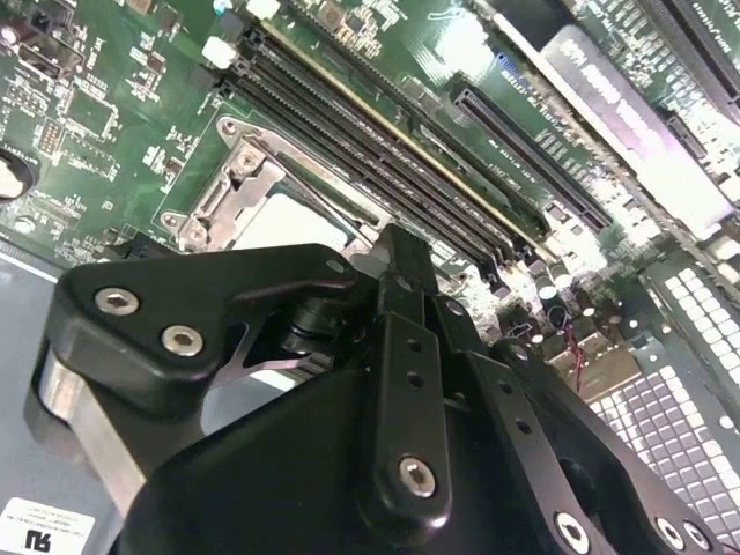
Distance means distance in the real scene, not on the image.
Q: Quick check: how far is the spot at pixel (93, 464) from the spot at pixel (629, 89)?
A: 12.9 centimetres
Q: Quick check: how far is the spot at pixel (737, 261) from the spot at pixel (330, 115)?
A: 14.6 centimetres
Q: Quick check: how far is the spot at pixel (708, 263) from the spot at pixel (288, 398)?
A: 12.7 centimetres
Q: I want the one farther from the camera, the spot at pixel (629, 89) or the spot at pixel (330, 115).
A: the spot at pixel (330, 115)
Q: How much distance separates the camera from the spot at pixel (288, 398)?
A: 7.9 centimetres
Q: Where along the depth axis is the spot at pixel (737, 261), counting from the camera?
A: 14.3 centimetres
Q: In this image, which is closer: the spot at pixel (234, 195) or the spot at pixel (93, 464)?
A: the spot at pixel (93, 464)
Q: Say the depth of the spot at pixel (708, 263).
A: 13.1 centimetres
